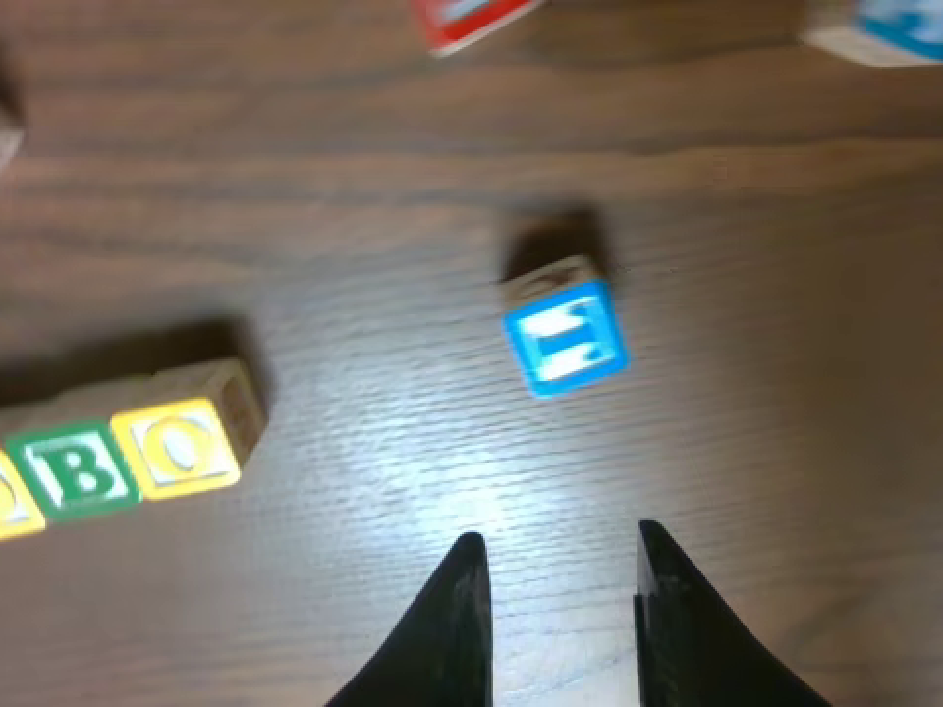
Teleop here, how wide is the green block at x=69, y=460 so I can set the jaws (centimeters)? A rough figure will do.
3 cm
please estimate depth for the green block at x=69, y=460
Give it in centimeters. A rough figure will do.
19 cm
